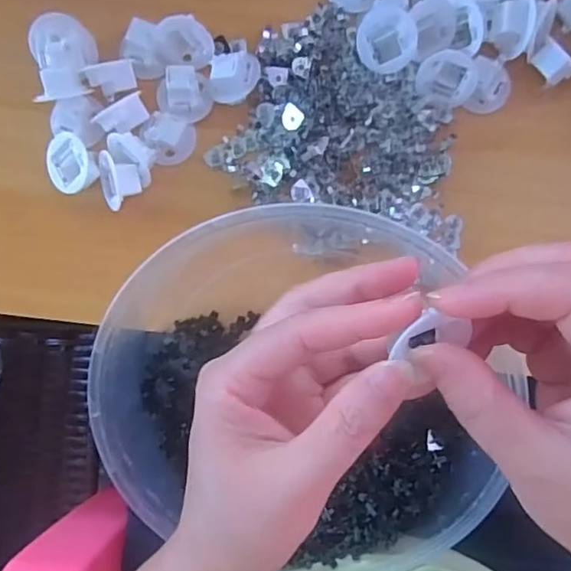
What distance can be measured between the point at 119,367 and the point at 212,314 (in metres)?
0.059

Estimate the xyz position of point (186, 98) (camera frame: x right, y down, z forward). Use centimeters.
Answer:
(-5.7, -10.6, 34.2)

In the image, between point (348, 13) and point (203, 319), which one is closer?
point (203, 319)

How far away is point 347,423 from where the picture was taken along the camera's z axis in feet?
0.602

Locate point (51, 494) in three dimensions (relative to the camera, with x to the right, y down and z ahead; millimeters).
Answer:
(-210, 190, 498)

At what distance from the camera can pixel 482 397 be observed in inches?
7.11

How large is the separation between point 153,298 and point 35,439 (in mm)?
272

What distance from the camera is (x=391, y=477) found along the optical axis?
335 mm

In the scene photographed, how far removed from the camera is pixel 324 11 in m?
0.358

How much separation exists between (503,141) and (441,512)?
22.3cm

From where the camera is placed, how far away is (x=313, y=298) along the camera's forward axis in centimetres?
22.4

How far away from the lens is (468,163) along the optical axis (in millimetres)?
344

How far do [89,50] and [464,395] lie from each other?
0.972 feet

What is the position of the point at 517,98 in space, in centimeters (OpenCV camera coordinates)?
(13.7, -10.8, 34.7)

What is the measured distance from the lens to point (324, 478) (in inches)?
7.26

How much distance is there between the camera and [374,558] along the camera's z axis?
335 mm

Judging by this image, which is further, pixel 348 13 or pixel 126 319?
pixel 348 13

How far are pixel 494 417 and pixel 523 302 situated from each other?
0.039 meters

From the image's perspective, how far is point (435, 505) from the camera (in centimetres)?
33.1

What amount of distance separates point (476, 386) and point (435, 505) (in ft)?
0.598
